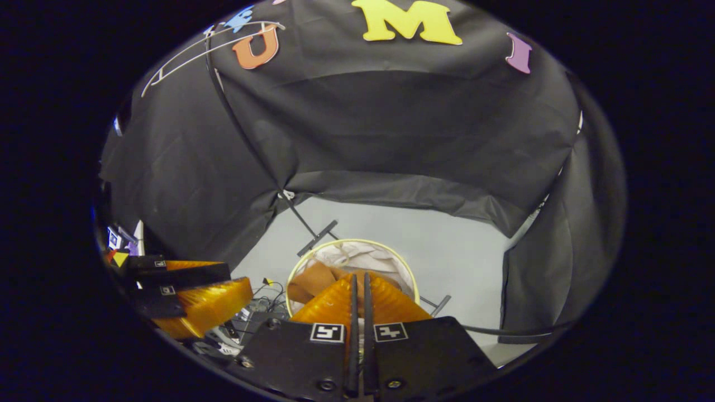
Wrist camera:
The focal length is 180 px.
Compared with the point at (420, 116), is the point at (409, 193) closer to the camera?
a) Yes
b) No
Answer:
b
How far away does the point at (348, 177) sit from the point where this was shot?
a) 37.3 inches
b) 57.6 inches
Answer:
a
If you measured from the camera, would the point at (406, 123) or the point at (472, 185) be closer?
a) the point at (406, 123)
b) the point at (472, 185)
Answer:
a
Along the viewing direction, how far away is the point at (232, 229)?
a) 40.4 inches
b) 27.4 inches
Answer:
a
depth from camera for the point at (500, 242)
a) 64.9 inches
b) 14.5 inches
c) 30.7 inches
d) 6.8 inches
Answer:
c
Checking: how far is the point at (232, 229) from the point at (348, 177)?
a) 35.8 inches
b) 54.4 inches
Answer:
a
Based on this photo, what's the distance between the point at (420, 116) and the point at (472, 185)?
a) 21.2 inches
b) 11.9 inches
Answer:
a
